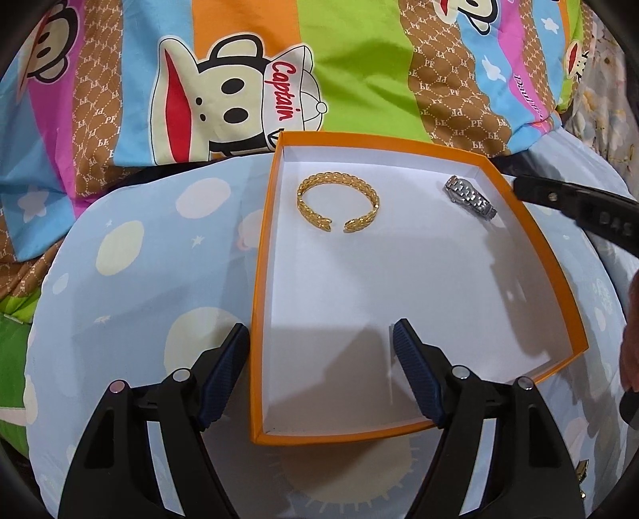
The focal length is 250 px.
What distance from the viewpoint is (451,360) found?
0.112 m

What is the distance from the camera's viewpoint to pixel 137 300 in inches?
4.80

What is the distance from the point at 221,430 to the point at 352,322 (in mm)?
86

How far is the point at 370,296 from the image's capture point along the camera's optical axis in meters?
0.133

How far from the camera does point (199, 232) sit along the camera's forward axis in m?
0.154

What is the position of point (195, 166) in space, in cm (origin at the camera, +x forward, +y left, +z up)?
(24.5, 14.4, 10.8)

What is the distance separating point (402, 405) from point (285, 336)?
0.067m

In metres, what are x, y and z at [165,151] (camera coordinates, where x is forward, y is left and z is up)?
(0.224, 0.177, 0.124)

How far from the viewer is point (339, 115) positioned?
266 millimetres

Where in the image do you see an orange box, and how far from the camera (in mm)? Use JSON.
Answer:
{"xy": [263, 248], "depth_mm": 116}

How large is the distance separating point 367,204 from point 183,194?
0.148 meters

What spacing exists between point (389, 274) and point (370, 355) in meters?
0.051

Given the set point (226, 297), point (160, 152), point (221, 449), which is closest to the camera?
point (221, 449)

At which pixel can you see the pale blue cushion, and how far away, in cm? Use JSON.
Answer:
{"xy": [151, 287], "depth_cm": 12.8}

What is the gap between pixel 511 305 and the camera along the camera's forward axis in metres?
0.132

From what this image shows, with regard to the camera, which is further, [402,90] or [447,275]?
[402,90]

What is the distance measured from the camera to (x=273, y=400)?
98mm

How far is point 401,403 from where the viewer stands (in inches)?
3.86

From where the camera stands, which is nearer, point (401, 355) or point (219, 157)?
point (401, 355)
